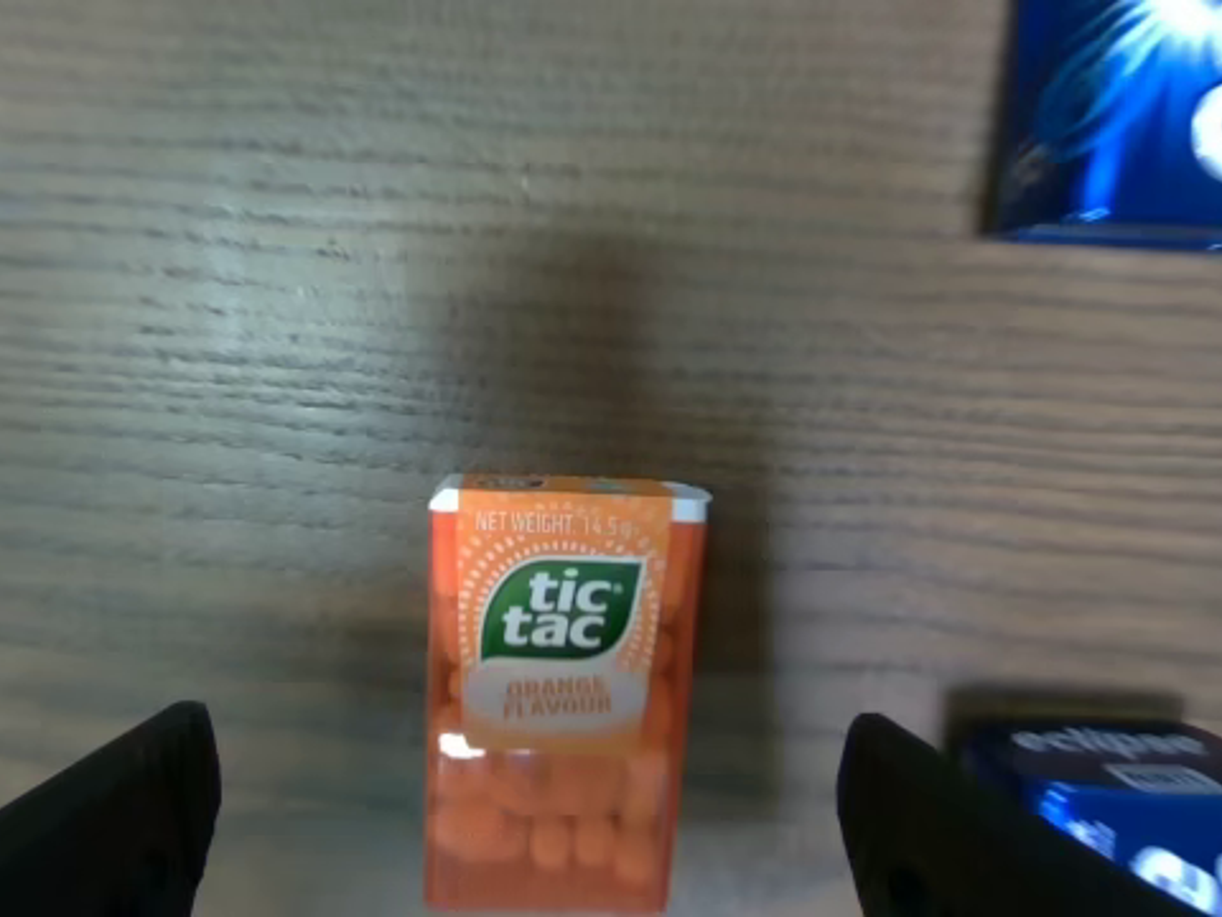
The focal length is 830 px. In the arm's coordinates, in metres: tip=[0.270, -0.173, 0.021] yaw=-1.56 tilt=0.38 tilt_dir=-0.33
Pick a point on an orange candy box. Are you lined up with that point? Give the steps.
Orange candy box: at (563, 612)
Going straight down, the gripper lands at: (506, 712)
Error right in the picture ~ 0.008 m
Error up in the picture ~ 0.014 m
Picture right, in the arm's axes = (cos(yaw), sin(yaw)) = (cos(-1.56), sin(-1.56)) = (0.011, -1.000)
Picture up, in the arm's axes = (-sin(yaw), cos(yaw)) = (1.000, 0.011)
Move = error right * picture right + error up * picture up = 0.008 * (0.011, -1.000) + 0.014 * (1.000, 0.011) = (0.014, -0.008) m
Target = tip + move = (0.270, -0.173) + (0.014, -0.008) = (0.284, -0.181) m
Length of the move = sqrt(0.014**2 + (-0.008)**2) = 0.016 m
Lined up (within 0.02 m)? 0.016 < 0.02, so yes
